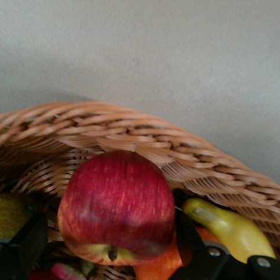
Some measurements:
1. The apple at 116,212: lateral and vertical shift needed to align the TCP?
Go 0.5 cm to the right and 3.1 cm up.
